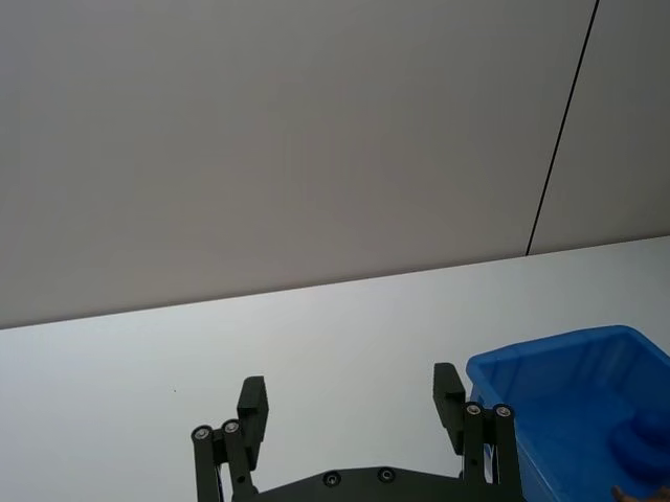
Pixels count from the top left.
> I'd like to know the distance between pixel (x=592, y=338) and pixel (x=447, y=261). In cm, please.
24.3 cm
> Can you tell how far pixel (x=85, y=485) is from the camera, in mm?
325 mm
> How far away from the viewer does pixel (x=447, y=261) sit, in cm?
59.9 cm
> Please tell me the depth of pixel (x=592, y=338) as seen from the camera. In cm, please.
37.7 cm
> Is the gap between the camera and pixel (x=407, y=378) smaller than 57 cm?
yes
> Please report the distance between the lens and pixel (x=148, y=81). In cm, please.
38.6 cm
